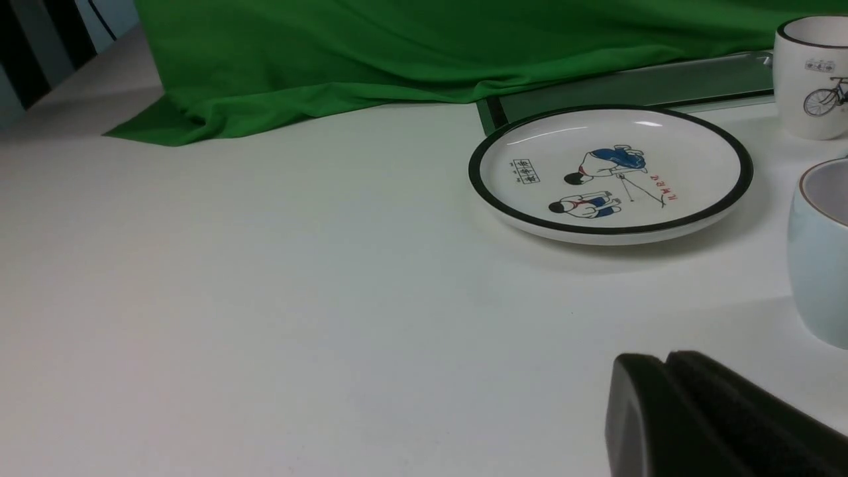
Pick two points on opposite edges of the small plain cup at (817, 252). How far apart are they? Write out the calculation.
Real size ~ 8.6 cm
Endpoints: (817, 165), (817, 336)
Size in the image = 336 - 165 = 171 px
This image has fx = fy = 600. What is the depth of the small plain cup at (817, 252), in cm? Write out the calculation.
Distance = focal length * real size / size in the image = 600 * 8.6 / 171 = 30.2 cm
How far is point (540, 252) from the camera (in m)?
0.395
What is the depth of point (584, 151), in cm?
47.9
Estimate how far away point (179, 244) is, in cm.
47.1
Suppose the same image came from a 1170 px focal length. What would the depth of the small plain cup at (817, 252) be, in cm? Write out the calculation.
Distance = focal length * real size / size in the image = 1170 * 8.6 / 171 = 58.8 cm
